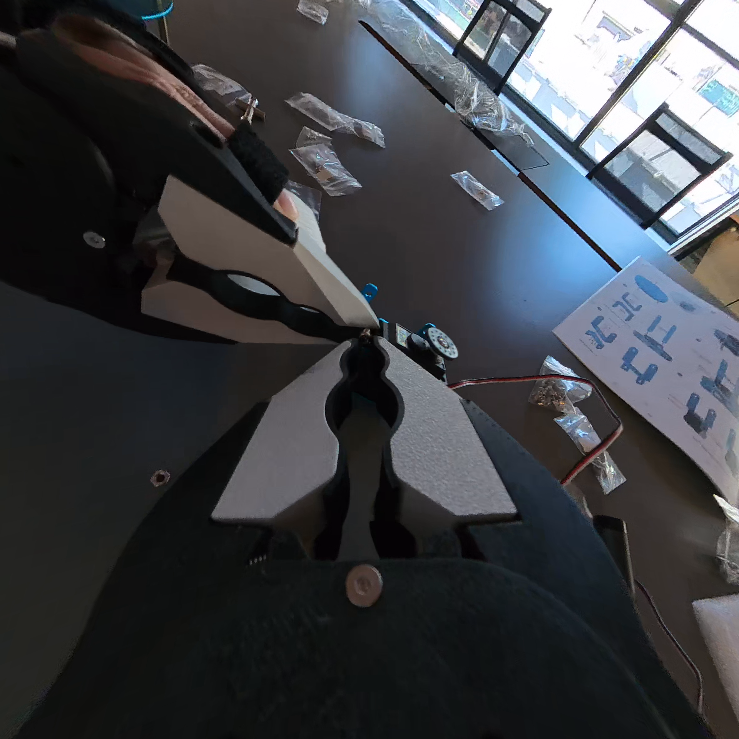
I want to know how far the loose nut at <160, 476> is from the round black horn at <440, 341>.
0.149 meters
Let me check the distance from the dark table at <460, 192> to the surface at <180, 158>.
0.340 meters
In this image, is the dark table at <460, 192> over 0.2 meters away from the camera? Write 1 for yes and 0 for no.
1
